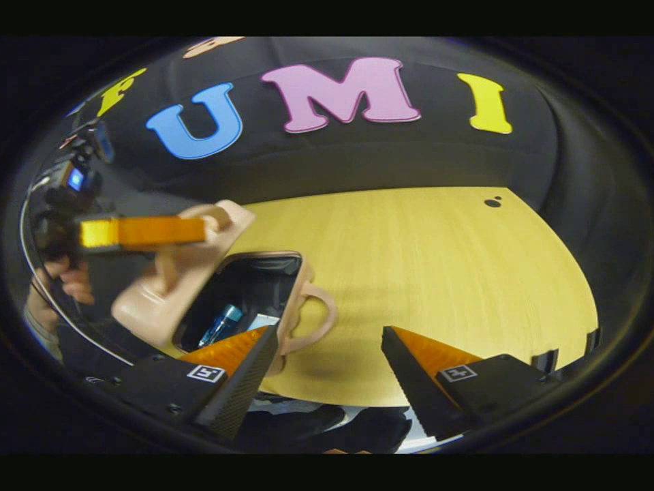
pixel of the blue tube: (221, 324)
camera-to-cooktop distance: not in frame
measured depth of the spot at pixel (216, 319): 13.4 inches
can see the yellow wooden table: yes
the spot at pixel (287, 121) camera range: 18.0 inches
